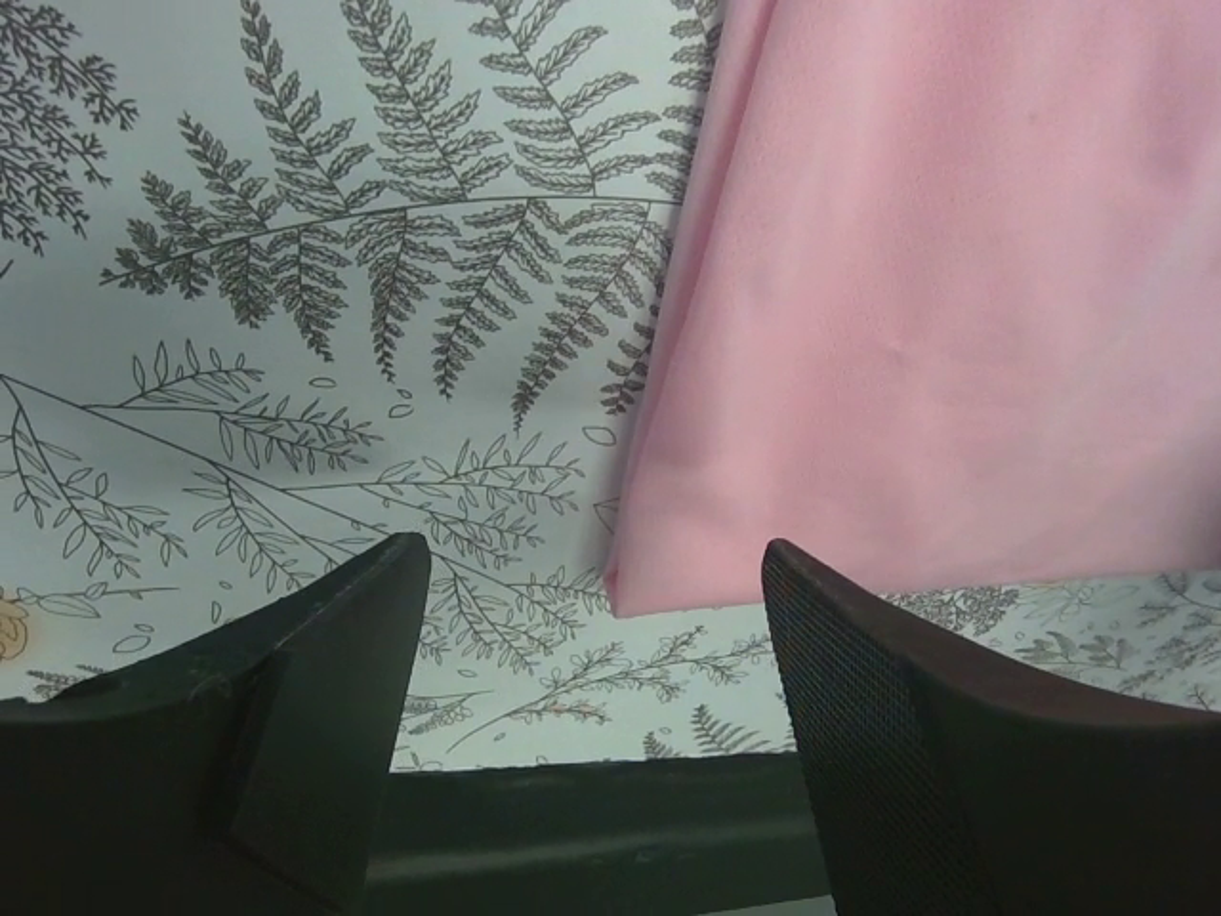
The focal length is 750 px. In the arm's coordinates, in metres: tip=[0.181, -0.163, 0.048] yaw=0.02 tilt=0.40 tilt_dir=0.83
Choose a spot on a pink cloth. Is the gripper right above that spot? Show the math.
Pink cloth: pixel (935, 373)
Where the gripper would land: (548, 461)
Error right in the picture: about 0.088 m
Error up in the picture: about 0.020 m
Picture right, in the arm's axes = (cos(yaw), sin(yaw)) = (cos(0.02), sin(0.02)) = (1.000, 0.020)
Picture up, in the arm's axes = (-sin(yaw), cos(yaw)) = (-0.020, 1.000)
Move = error right * picture right + error up * picture up = 0.088 * (1.000, 0.020) + 0.020 * (-0.020, 1.000) = (0.088, 0.022) m
New position = tip + move = (0.181, -0.163) + (0.088, 0.022) = (0.269, -0.141) m
Length of the move = sqrt(0.088^2 + 0.022^2) = 0.091 m
Lined up (within 0.02 m)? 0.091 >= 0.02, so no
